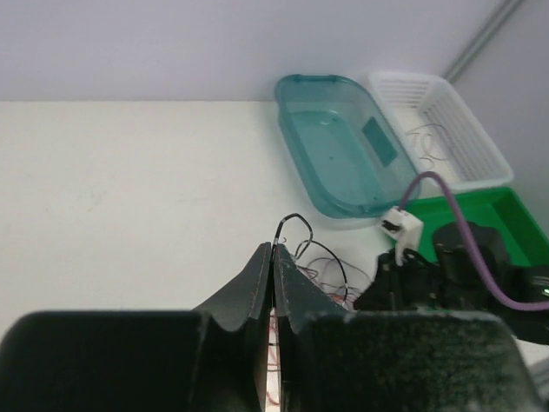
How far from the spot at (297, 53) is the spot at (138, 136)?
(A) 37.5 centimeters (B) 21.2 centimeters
(A)
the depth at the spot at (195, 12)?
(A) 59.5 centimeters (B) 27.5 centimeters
(A)
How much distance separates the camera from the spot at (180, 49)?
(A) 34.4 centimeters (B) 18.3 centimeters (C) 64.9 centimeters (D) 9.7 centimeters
(C)
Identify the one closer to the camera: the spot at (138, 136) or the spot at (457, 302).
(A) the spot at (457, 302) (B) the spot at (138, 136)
(A)
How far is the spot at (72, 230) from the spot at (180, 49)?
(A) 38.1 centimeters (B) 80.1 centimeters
(A)
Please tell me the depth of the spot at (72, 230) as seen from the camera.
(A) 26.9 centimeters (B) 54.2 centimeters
(B)
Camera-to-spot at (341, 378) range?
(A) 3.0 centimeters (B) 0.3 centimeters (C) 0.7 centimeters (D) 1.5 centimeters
(A)
